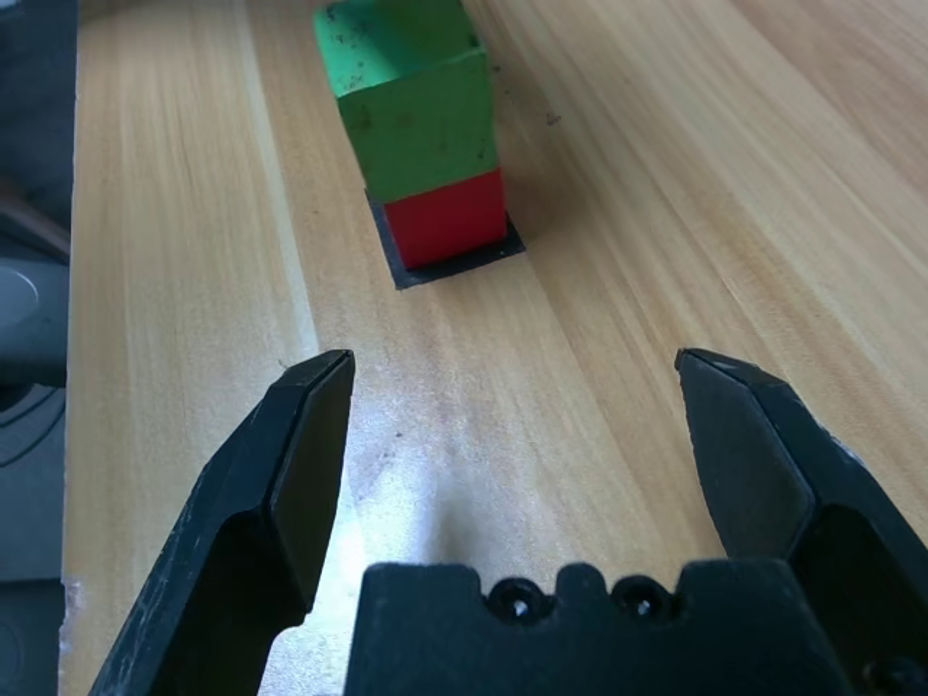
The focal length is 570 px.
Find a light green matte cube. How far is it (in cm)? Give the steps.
Pixel: (422, 123)
Endpoints: (340, 109), (488, 67)
Apparent size = √((488 - 340)² + (109 - 67)²) = 154 px
Actual size ≈ 3.7 cm
Depth = focal length × actual size / apparent size = 570 × 3.7 / 154 = 13.7 cm
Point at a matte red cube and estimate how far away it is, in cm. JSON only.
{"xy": [445, 218], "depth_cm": 18.3}
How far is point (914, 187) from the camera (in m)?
0.192
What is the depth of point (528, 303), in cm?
19.1
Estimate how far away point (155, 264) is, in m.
0.221
